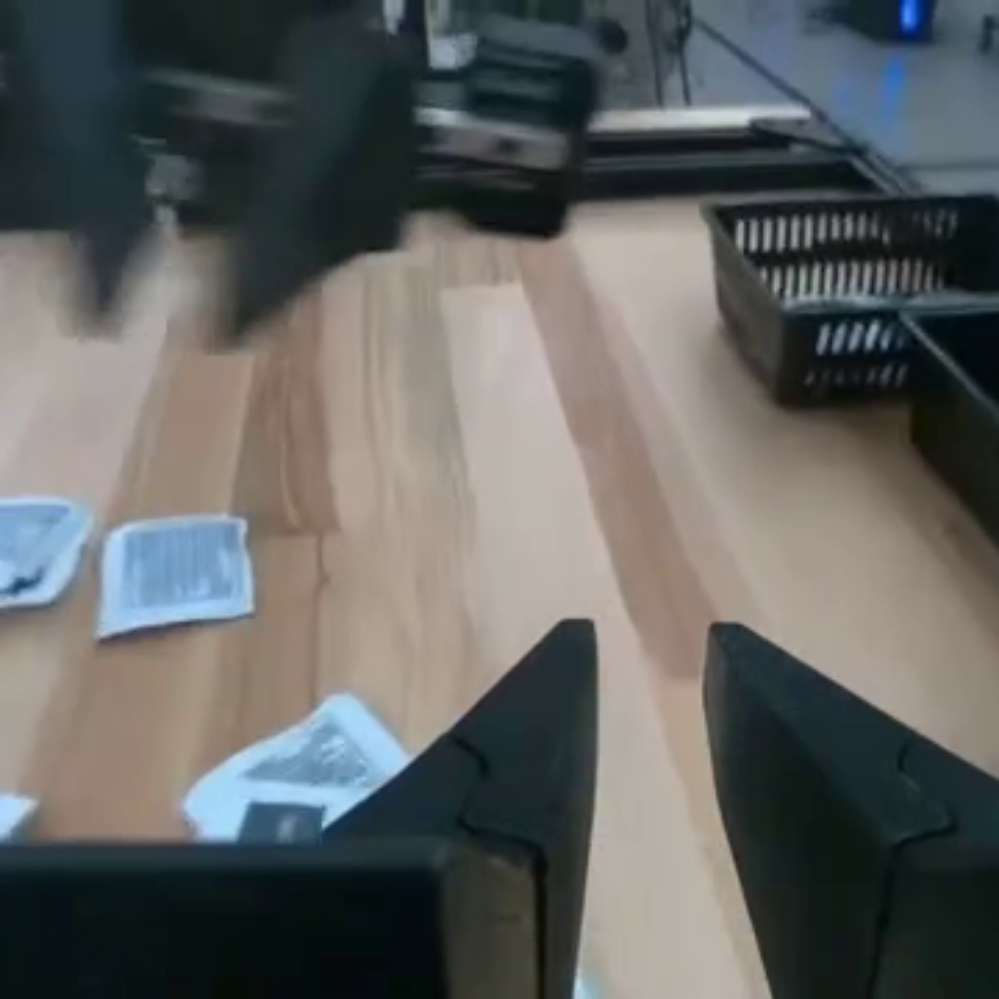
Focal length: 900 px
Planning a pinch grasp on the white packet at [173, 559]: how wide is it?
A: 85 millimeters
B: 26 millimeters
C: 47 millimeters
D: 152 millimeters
C
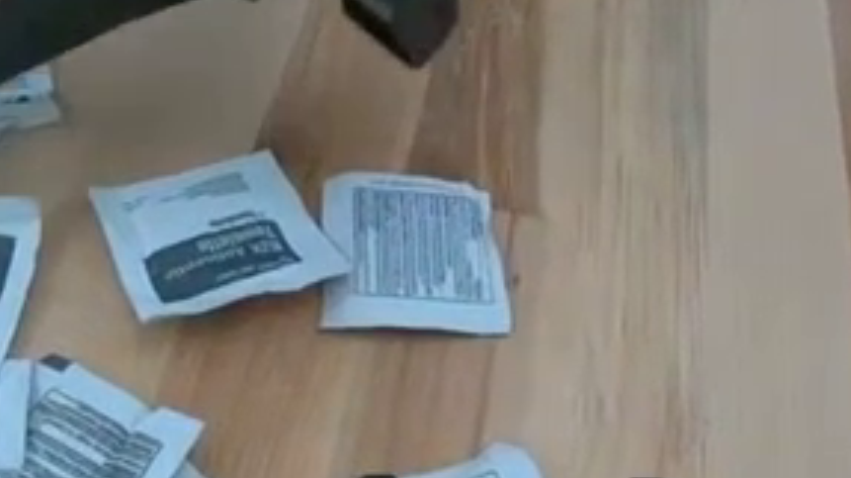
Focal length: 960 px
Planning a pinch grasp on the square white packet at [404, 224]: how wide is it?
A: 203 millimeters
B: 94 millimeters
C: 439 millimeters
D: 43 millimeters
D
